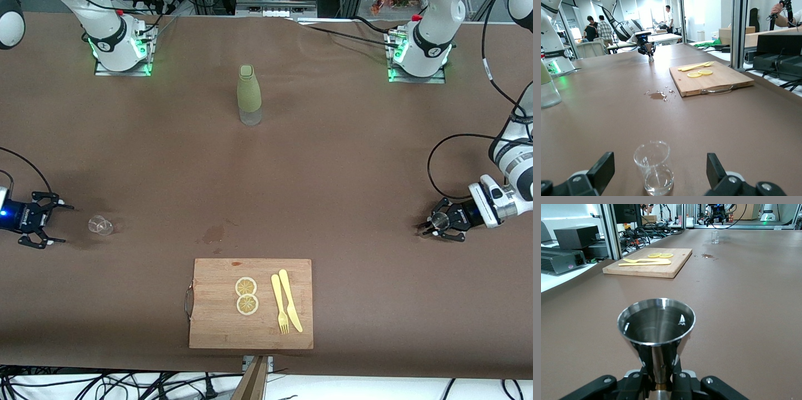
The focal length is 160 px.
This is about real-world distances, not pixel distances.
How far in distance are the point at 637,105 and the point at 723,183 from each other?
0.403m

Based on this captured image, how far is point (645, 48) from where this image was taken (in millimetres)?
1029

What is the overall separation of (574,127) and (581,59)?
1.444m

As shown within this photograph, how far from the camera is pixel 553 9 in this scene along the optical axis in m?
0.909

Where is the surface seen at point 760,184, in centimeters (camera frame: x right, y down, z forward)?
(5.6, 5.4, 9.9)

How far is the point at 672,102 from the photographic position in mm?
469

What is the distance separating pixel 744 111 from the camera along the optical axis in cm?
37.7

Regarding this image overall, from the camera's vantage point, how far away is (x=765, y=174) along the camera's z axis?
0.221 metres

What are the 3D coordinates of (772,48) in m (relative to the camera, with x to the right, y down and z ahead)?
(0.408, -0.205, 0.635)

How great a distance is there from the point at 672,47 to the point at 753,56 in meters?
1.000

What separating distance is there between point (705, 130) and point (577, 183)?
0.264 metres

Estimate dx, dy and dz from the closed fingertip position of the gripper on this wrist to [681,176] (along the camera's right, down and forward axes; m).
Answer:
(0.025, 0.058, 0.072)

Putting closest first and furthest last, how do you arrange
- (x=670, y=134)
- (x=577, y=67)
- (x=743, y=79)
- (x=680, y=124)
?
(x=670, y=134) → (x=680, y=124) → (x=743, y=79) → (x=577, y=67)

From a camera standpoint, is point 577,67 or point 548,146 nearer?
point 548,146

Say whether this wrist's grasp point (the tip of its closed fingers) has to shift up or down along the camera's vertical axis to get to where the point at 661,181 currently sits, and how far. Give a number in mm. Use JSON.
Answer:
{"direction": "down", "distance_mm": 61}

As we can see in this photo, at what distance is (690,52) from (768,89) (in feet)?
2.604

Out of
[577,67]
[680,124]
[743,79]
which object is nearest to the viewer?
[680,124]

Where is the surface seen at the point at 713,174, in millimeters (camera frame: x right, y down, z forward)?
(33, 60, 124)

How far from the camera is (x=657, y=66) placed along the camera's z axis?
929mm

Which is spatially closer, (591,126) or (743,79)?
(591,126)

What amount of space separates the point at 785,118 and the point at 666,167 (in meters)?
0.270

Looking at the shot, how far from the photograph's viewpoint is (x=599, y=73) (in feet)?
3.111

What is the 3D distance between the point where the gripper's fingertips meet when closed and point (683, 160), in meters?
0.113

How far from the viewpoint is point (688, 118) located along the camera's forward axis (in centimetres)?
37.9

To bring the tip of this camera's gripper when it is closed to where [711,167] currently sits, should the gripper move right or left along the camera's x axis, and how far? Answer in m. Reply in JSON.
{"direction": "right", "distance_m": 0.043}

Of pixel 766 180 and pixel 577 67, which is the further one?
pixel 577 67

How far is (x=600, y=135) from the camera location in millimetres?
358
